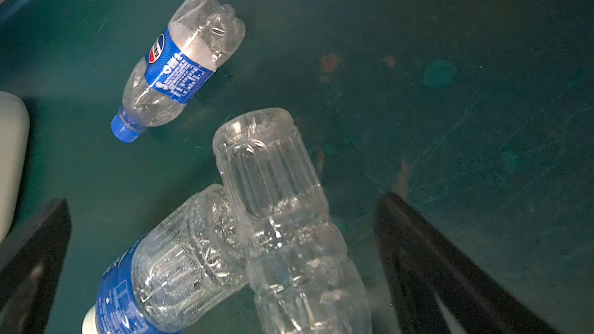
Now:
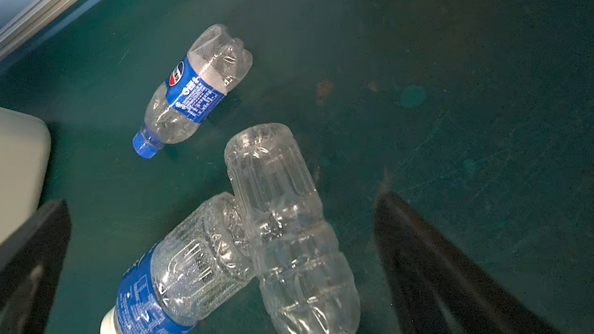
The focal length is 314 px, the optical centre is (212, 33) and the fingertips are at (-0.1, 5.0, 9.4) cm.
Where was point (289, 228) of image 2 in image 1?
[289, 238]
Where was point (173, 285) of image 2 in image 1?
[156, 292]
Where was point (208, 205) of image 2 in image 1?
[195, 204]
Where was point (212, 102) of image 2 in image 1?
[199, 80]
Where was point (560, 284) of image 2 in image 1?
out of view
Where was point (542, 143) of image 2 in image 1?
out of view
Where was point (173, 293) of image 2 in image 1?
[156, 301]
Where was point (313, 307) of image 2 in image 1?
[317, 332]
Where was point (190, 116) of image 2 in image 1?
[174, 97]
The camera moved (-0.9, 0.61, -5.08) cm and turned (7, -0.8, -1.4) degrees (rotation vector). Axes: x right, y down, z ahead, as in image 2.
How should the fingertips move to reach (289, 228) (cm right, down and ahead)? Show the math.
In image 1: (289, 238)
Lens distortion: small
With the camera's turn undone = (289, 238) rotated by (-7, 0.8, 1.4) degrees = (295, 301)
Parallax in y = 301 - 228 = 73 px
Pixels from centre = 301 - 33 = 268 px
Depth = (focal length · move down - pixels from centre · move ahead) / parallax = (314 · 0.61 - 268 · (-5.08)) / 73 = (191.54 - (-1361.44)) / 73 = 1552.98 / 73 = 21.3 cm
Right of the camera ≈ 5.2 cm
Down from the camera ≈ 12.4 cm
Offset = (right, down, depth) - fingertips = (5.2, 12.4, 21.3) - (-0.1, 5.0, 9.4) = (5.3, 7.4, 11.9) cm
If I closed now, would that point be between the fingertips? no
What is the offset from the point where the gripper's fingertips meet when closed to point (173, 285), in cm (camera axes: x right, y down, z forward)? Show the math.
In image 1: (156, 292)
Lens distortion: small
With the camera's turn undone = (156, 292) rotated by (-7, 0.8, 1.4) degrees = (147, 362)
Parallax in y = 362 - 285 = 77 px
Pixels from centre = 362 - 33 = 329 px
Depth = (focal length · move down - pixels from centre · move ahead) / parallax = (314 · 0.61 - 329 · (-5.08)) / 77 = (191.54 - (-1671.32)) / 77 = 1862.86 / 77 = 24.2 cm
Right of the camera ≈ -3.0 cm
Down from the camera ≈ 18.2 cm
Offset = (right, down, depth) - fingertips = (-3.0, 18.2, 24.2) - (-0.1, 5.0, 9.4) = (-2.9, 13.2, 14.8) cm
If I closed now, would that point be between the fingertips? no
